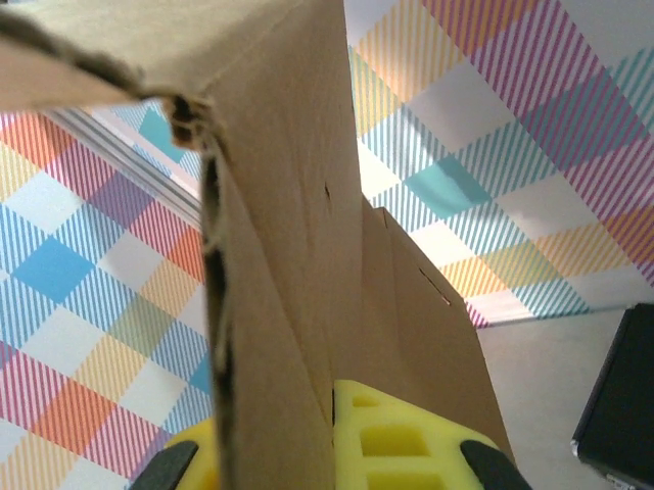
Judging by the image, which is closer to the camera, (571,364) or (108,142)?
(571,364)

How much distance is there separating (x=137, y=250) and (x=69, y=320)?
6.56 inches

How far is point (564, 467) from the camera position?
1.632ft

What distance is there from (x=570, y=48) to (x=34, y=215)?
2.648 ft

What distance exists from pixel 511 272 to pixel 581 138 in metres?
0.252

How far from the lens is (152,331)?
748 millimetres

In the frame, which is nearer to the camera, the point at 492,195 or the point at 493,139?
the point at 493,139

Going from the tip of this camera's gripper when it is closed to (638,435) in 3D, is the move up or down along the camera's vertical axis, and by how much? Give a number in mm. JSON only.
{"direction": "down", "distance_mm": 157}

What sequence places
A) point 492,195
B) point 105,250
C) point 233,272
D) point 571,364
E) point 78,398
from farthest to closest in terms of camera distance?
point 105,250 > point 78,398 > point 571,364 > point 492,195 > point 233,272

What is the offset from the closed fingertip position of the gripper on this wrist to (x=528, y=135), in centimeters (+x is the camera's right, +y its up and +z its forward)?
(22.7, 15.8, 34.8)

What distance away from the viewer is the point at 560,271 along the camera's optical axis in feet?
1.882

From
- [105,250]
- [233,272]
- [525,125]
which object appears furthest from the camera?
[105,250]

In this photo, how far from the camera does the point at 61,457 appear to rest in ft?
2.046

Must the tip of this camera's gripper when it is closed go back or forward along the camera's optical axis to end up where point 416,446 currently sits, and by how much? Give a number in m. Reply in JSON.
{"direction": "back", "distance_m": 0.024}

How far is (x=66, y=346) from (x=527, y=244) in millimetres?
745

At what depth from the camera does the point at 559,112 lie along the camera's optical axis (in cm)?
40.8

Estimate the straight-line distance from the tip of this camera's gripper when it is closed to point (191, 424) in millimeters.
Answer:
752

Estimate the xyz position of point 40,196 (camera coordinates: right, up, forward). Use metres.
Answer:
(-0.498, 0.088, 0.703)

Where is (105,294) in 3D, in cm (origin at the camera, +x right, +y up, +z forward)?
(-39.1, -8.7, 72.0)

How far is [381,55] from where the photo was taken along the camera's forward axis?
441 millimetres

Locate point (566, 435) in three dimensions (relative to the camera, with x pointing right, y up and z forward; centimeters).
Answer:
(31.9, -24.7, 51.9)

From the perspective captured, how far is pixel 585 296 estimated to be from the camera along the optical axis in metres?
0.591

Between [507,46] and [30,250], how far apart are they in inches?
29.94

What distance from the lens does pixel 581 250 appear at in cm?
53.0

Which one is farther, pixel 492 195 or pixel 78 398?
pixel 78 398

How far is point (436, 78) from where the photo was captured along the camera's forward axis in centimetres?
43.4

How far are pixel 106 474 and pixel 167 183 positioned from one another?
527mm
